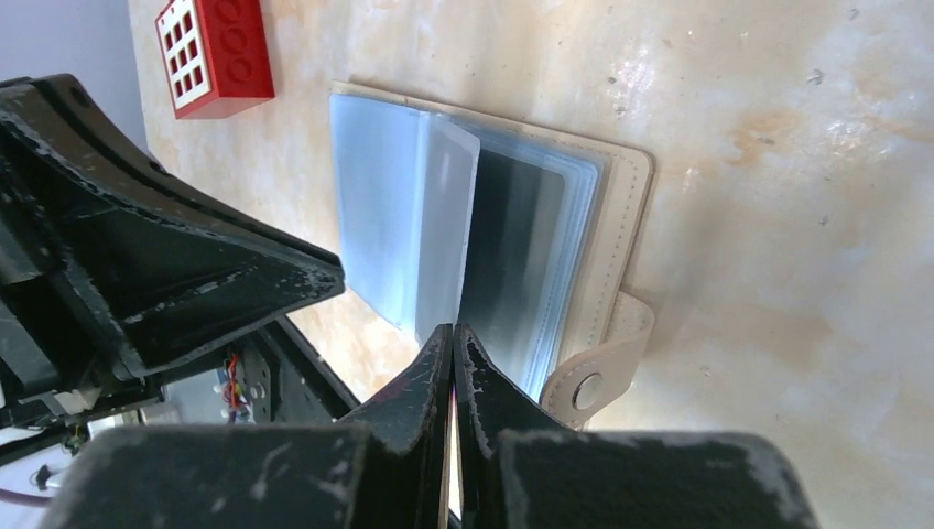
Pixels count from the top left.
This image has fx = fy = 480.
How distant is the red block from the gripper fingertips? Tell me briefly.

approx 8.9 in

